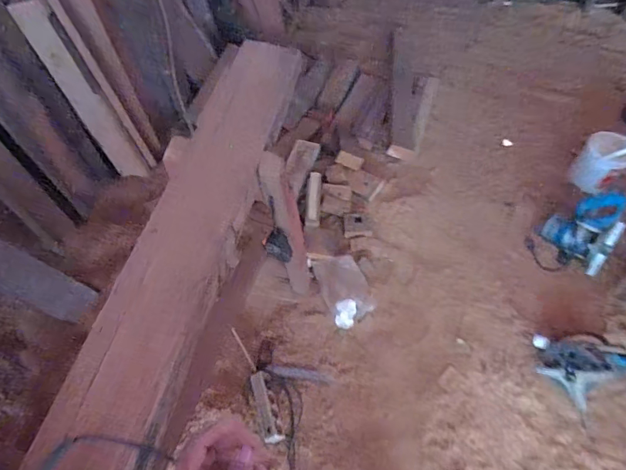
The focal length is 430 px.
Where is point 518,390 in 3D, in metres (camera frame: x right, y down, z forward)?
(0.620, 0.471, 1.300)

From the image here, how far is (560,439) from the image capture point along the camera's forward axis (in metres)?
1.223

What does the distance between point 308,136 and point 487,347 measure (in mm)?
1052

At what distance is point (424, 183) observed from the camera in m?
1.669

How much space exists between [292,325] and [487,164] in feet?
3.626

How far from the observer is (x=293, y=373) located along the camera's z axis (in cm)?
134.2

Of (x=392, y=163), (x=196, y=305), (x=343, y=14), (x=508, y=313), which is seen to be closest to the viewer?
(x=196, y=305)

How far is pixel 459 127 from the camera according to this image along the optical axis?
6.352 feet

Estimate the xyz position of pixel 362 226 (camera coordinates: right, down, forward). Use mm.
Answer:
(184, -32, 1612)

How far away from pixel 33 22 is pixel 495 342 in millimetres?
1616

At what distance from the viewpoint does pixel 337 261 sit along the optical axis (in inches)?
60.22

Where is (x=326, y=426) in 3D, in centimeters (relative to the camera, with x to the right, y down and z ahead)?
(4.1, 56.6, 126.8)

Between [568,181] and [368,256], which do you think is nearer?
[368,256]

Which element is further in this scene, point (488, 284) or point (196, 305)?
point (488, 284)

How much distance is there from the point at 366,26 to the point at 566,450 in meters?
2.064

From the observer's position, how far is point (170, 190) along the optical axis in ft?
2.546

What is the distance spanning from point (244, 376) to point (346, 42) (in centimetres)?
168.9

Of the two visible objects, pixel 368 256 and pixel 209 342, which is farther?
pixel 368 256

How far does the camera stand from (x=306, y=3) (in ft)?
7.151

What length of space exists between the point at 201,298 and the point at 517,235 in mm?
1296

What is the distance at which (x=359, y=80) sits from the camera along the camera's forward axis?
2006 millimetres

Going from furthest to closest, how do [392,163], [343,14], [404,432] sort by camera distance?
[343,14] > [392,163] > [404,432]

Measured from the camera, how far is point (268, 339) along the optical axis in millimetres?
1385
